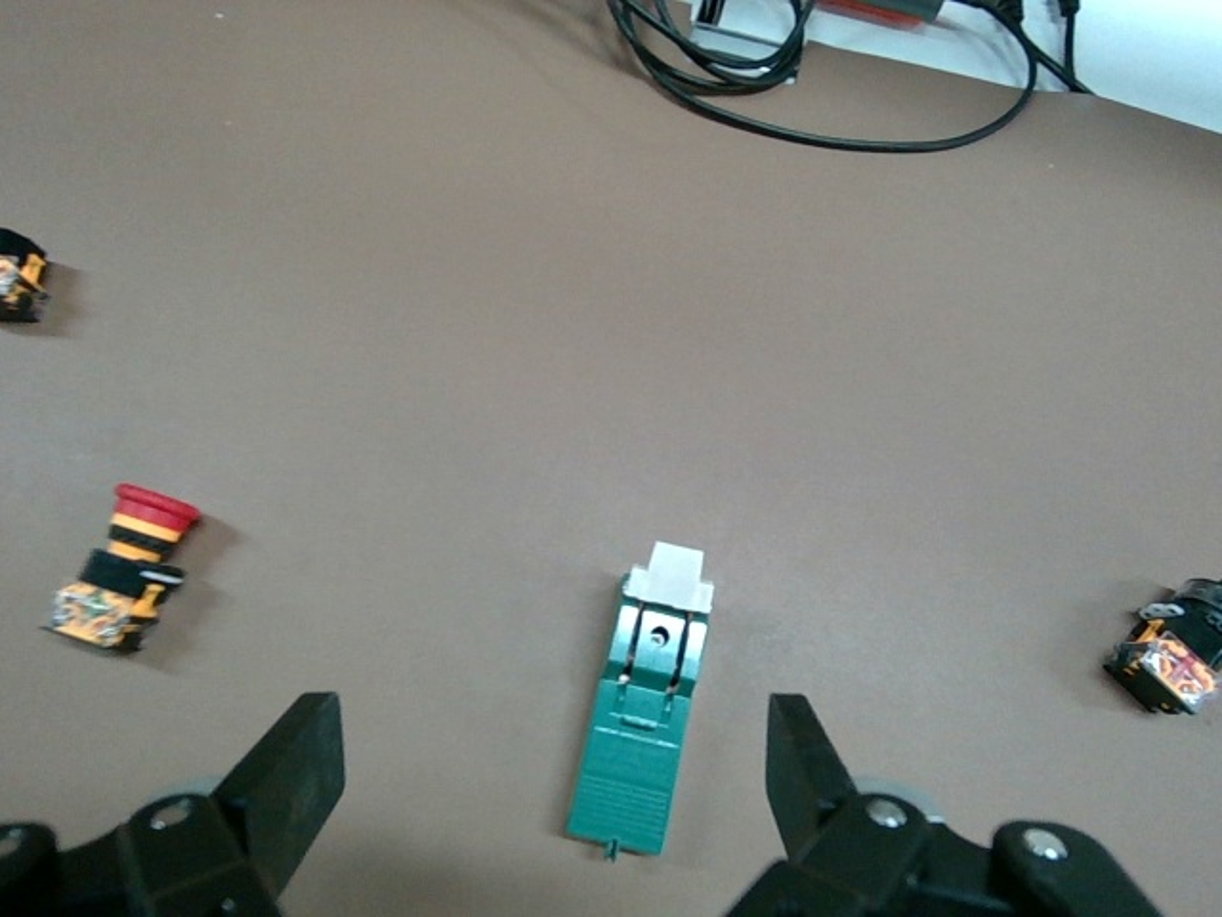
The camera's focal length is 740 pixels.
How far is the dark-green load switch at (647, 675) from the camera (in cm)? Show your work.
Actual span ~ 13.8 cm
Edges: (611, 858), (673, 545)
Span in the image = sqrt((673 - 611)**2 + (858 - 545)**2) = 319 px
Depth = focal length * actual span / span in the image = 740 * 13.8 / 319 = 32.0 cm
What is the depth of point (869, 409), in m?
0.422
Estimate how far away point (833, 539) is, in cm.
39.6
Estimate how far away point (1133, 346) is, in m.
0.445
